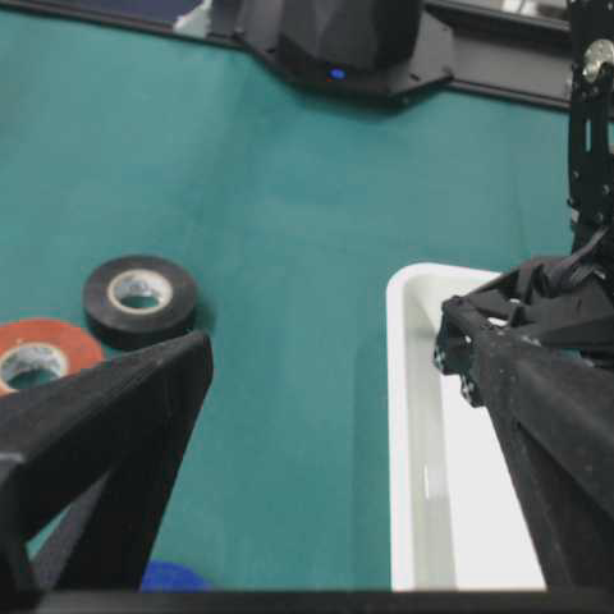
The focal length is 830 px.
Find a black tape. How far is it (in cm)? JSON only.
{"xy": [124, 326], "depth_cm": 45.4}
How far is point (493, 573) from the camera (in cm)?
41.3
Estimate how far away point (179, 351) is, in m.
0.14
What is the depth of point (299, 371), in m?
0.48
